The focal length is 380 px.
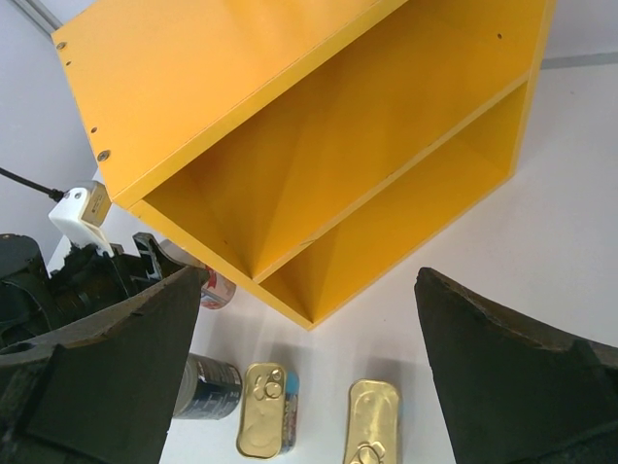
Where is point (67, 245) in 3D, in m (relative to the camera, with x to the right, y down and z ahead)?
(-0.477, 0.027, 0.747)

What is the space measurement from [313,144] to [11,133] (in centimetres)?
66.3

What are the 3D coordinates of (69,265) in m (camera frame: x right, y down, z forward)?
(-0.230, 0.032, 0.363)

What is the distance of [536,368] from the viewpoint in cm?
7.0

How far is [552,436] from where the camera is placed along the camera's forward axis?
68 mm

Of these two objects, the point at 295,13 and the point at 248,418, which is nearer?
the point at 295,13

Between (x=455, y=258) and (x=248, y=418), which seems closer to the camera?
(x=248, y=418)

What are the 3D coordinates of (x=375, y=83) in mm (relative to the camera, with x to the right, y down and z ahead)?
(71, -158, 402)

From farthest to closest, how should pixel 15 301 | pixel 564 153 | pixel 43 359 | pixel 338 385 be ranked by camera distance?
1. pixel 564 153
2. pixel 338 385
3. pixel 15 301
4. pixel 43 359

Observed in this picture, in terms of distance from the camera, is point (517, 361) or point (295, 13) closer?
point (517, 361)

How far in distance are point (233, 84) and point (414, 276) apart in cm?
35.6

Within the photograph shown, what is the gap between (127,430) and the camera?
91mm

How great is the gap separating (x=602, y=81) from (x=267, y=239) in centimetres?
53.2

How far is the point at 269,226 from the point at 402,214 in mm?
233

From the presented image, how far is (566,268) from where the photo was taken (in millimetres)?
439

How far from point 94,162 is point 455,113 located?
0.82m

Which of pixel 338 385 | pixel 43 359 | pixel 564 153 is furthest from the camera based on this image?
pixel 564 153

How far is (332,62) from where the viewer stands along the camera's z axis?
0.44 meters

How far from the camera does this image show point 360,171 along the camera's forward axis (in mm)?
359

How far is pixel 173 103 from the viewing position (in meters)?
0.23

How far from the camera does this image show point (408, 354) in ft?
1.49

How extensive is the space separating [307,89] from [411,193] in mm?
209

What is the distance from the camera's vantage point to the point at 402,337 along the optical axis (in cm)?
46.5
